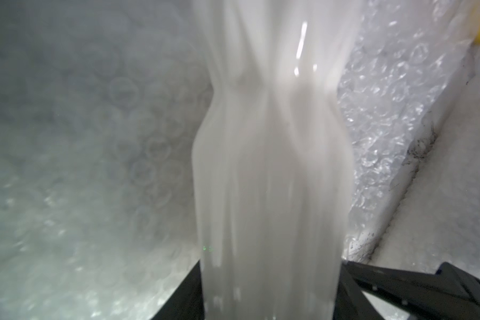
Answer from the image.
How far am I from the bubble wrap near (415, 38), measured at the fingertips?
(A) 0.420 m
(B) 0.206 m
B
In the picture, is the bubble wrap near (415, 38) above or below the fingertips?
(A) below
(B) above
B
